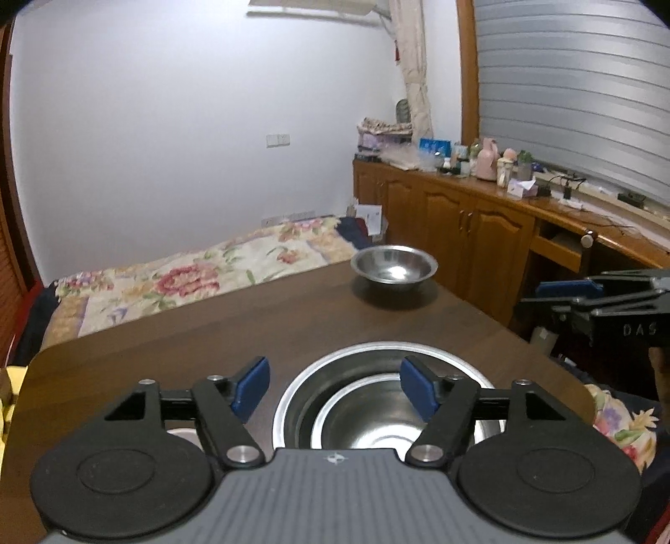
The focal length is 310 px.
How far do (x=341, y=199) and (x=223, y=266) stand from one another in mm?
1426

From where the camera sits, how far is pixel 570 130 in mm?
1127

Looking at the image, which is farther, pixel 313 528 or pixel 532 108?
pixel 532 108

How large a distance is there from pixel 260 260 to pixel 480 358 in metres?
1.023

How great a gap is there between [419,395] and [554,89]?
187.7cm

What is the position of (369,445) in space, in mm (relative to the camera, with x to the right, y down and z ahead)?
(27, 133, 244)

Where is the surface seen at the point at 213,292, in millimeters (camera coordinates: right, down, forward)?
(-429, 5, 1008)

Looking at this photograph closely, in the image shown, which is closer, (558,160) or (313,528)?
(313,528)

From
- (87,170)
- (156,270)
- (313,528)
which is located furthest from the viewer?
(87,170)

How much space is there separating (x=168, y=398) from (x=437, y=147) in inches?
82.80

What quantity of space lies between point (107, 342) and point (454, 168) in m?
1.826

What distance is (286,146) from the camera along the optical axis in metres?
2.001

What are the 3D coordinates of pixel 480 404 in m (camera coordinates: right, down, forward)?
(0.044, 0.036, 0.086)

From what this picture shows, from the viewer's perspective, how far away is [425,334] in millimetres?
381

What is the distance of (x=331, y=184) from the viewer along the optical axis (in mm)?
2285

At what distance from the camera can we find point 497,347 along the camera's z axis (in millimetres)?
352

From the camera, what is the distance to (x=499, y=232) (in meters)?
1.270

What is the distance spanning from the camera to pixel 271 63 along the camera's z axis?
5.453 feet

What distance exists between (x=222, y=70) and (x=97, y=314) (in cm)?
166.8

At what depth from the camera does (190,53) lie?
4.545 ft

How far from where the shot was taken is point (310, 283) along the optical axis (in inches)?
19.84

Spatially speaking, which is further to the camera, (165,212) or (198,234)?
(198,234)

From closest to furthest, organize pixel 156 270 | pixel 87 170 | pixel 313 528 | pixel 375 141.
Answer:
pixel 313 528 < pixel 156 270 < pixel 87 170 < pixel 375 141
